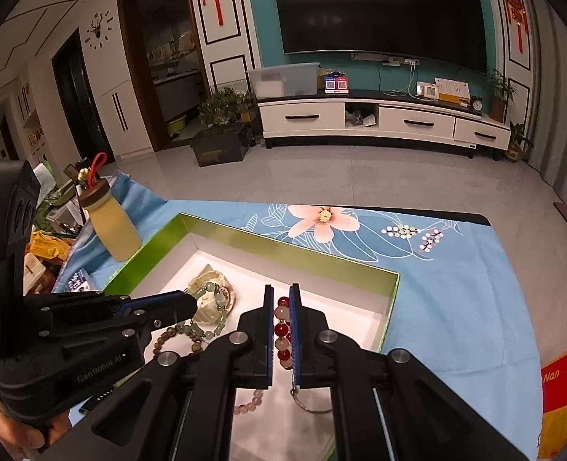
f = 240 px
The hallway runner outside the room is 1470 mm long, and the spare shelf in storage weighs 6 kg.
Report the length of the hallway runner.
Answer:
The hallway runner is 1470 mm long.
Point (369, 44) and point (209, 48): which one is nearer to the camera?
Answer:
point (369, 44)
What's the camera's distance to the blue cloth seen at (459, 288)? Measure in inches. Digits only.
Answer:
8.9
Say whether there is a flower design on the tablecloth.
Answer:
Yes, the tablecloth has a flower design on it.
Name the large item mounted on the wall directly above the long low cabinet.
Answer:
A television
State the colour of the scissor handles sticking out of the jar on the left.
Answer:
Red
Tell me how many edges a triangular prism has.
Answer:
A triangular prism has nine edges.
